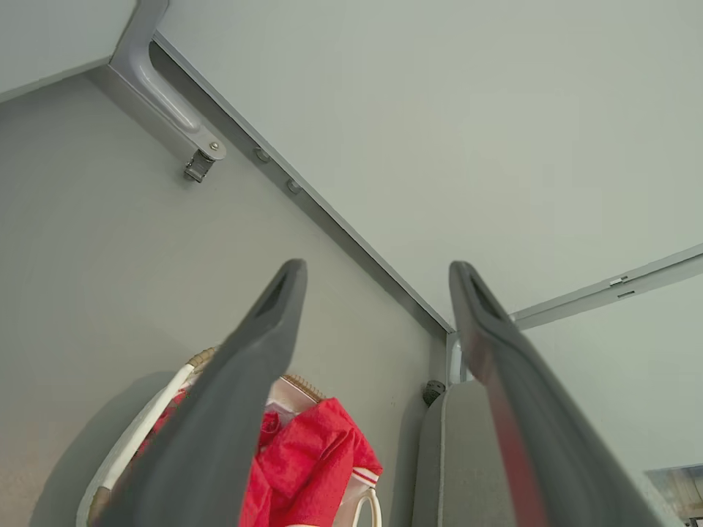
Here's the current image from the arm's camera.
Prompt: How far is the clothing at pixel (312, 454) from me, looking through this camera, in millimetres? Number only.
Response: 430

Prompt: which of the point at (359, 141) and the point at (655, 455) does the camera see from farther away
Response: point at (655, 455)

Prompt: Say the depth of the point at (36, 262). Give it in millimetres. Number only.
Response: 428

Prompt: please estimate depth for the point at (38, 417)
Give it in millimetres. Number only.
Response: 378

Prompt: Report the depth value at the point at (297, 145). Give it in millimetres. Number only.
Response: 688

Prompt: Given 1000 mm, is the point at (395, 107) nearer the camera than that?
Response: yes

